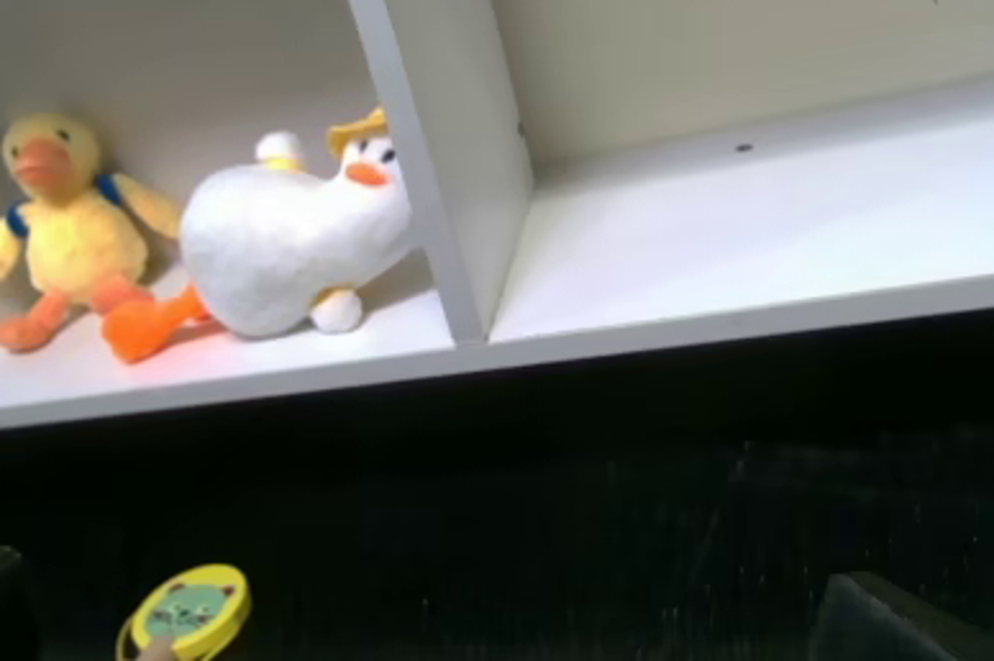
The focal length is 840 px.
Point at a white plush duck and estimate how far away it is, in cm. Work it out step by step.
Pixel: (290, 234)
Edges: (234, 166), (271, 334)
Apparent span = sqrt((271 - 234)^2 + (334 - 166)^2) = 172 px
True span ≈ 7.6 cm
Distance = focal length * true span / apparent span = 840 * 7.6 / 172 = 37.1 cm
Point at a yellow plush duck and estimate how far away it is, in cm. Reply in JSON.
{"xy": [73, 231], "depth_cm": 46.0}
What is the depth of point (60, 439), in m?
0.554
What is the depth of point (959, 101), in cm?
40.7
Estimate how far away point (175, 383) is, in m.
0.370
